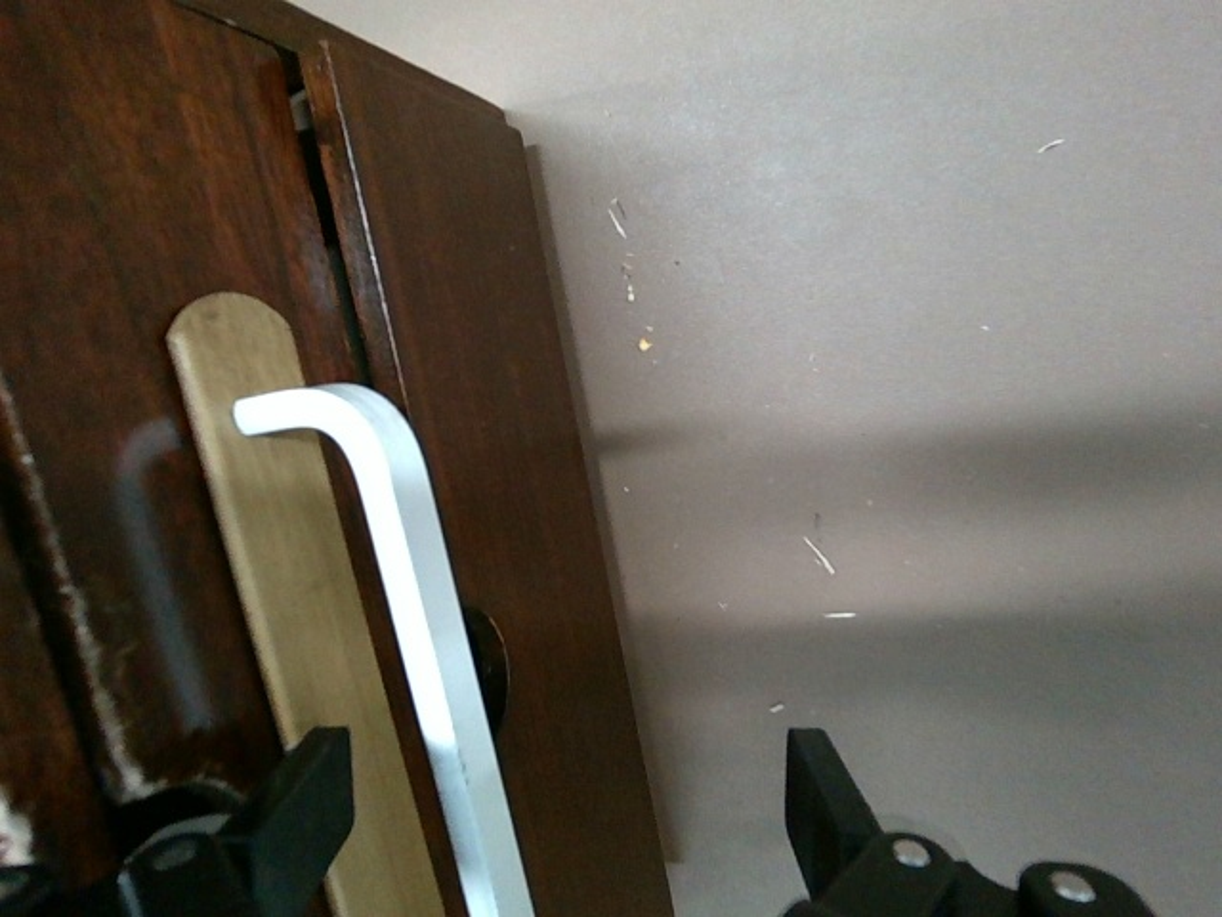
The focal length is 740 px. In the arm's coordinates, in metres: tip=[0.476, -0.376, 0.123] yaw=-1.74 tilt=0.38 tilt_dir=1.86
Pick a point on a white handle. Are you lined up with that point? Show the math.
White handle: at (354, 415)
Spot straight below the gripper: (704, 546)
Gap right in the image: about -0.030 m
Gap up in the image: about 0.077 m
Image right, in the arm's axes = (cos(yaw), sin(yaw)) = (cos(-1.74), sin(-1.74)) = (-0.168, -0.986)
Image up, in the arm's axes = (-sin(yaw), cos(yaw)) = (0.986, -0.168)
Move = gap right * image right + gap up * image up = -0.030 * (-0.168, -0.986) + 0.077 * (0.986, -0.168) = (0.081, 0.017) m
New position = tip + move = (0.476, -0.376) + (0.081, 0.017) = (0.557, -0.359) m
Length of the move = sqrt(0.081^2 + 0.017^2) = 0.083 m
Lined up (within 0.02 m)? 0.083 >= 0.02, so no
